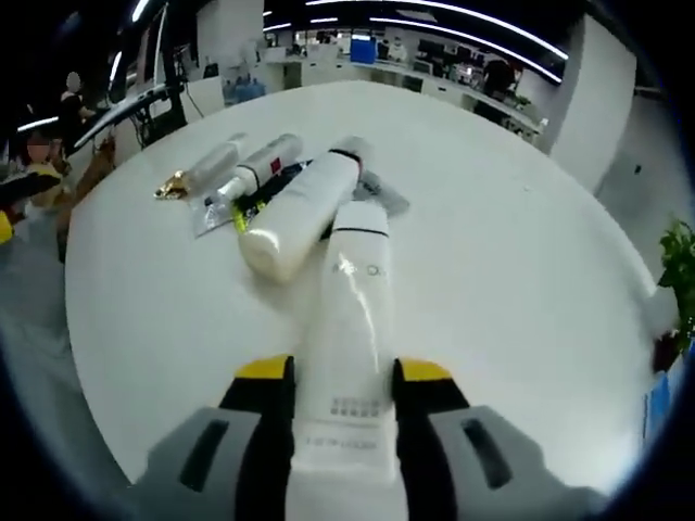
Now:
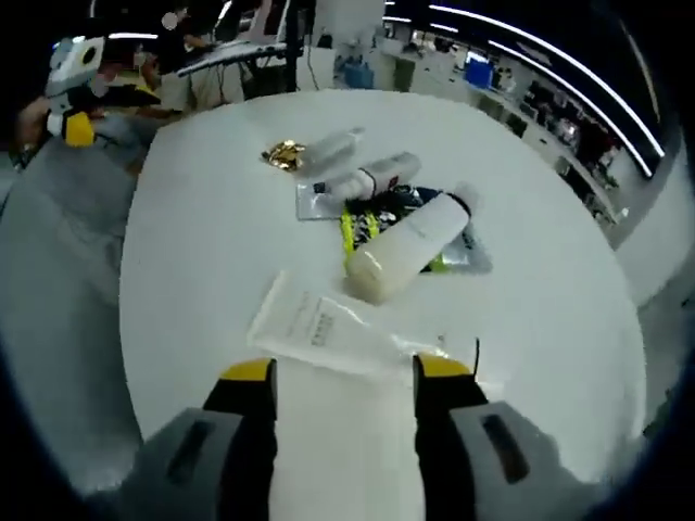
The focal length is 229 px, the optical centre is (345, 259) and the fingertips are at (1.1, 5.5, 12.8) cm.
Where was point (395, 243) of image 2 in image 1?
[278, 213]
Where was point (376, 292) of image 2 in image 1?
[274, 268]
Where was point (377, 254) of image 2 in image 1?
[263, 230]
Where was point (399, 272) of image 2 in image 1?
[291, 238]
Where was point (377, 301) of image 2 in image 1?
[283, 278]
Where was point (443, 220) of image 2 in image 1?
[328, 175]
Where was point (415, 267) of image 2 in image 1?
[310, 229]
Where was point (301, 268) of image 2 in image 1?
[208, 280]
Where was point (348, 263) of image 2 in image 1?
[244, 254]
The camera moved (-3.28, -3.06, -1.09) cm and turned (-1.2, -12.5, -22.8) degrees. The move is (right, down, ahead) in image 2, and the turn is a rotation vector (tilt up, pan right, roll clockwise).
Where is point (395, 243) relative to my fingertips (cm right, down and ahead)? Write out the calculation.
Same point in image 1: (278, 213)
Lens distortion: small
With the camera's turn undone = (278, 213) rotated by (1.2, 12.5, 22.8) degrees = (351, 197)
Shift in y = 197 - 243 = -46 px
Pixels from centre = 197 - 259 = -62 px
Depth = (focal length · move down - pixels from centre · move ahead) / shift = (229 · (-3.06) - (-62) · (-1.09)) / (-46) = (-700.74 - 67.58) / (-46) = -768.32 / (-46) = 16.7 cm
Right of the camera ≈ 3.8 cm
Down from the camera ≈ -1.2 cm
Offset = (right, down, depth) - fingertips = (3.8, -1.2, 16.7) - (1.1, 5.5, 12.8) = (2.7, -6.7, 3.9) cm
Between the fingers? no
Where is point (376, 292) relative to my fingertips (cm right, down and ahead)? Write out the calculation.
Same point in image 1: (274, 268)
Lens distortion: small
With the camera's turn undone = (274, 268) rotated by (1.2, 12.5, 22.8) degrees = (328, 246)
Shift in x = 328 - 376 = -48 px
Pixels from centre = 328 - 345 = -17 px
Depth = (focal length · move right - pixels from centre · move ahead) / shift = (229 · (-3.28) - (-17) · (-1.09)) / (-48) = (-751.12 - 18.53) / (-48) = -769.65 / (-48) = 16.0 cm
Right of the camera = (x - centre x) · depth / focal length = (376 - 345) · 16.0 / 229 = 2.2 cm
Down from the camera = (y - centre y) · depth / focal length = (292 - 259) · 16.0 / 229 = 2.3 cm
Offset = (right, down, depth) - fingertips = (2.2, 2.3, 16.0) - (1.1, 5.5, 12.8) = (1.1, -3.2, 3.2) cm
Between the fingers? no
